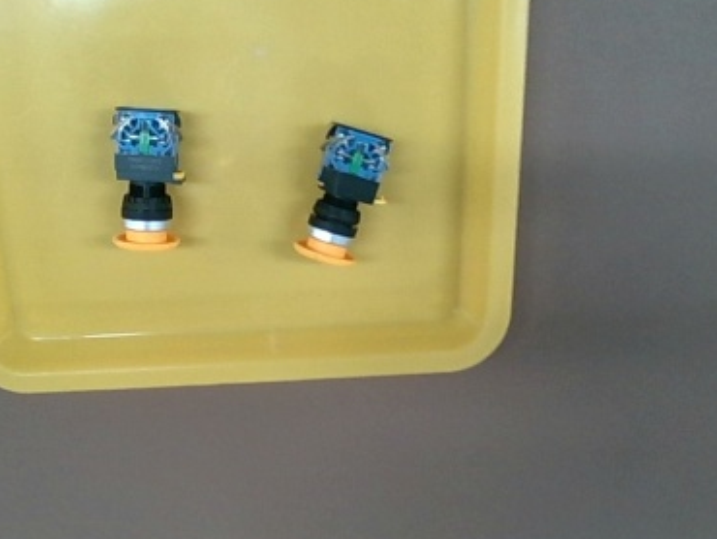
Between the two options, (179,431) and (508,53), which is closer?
(508,53)

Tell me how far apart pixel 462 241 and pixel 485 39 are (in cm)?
11.8

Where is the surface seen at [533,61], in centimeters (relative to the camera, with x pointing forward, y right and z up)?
(45.1, 9.9, 11.9)

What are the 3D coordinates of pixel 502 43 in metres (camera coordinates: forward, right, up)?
(0.425, 0.077, 0.122)

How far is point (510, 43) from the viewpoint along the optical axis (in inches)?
16.75

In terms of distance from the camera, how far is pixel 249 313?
0.474 metres

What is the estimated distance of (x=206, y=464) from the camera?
1.632 ft

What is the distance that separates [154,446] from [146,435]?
1.0 cm

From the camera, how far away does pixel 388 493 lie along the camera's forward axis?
51.9 centimetres

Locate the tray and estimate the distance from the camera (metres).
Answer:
(239, 80), 0.434 metres

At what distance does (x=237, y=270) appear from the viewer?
18.30 inches

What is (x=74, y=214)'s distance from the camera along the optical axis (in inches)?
17.42

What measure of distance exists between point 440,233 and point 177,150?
168mm

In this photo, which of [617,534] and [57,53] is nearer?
[57,53]

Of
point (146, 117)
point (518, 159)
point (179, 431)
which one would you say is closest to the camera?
point (146, 117)

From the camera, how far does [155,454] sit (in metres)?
0.491

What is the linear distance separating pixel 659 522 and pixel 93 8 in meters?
0.507

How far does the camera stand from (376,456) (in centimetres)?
51.0
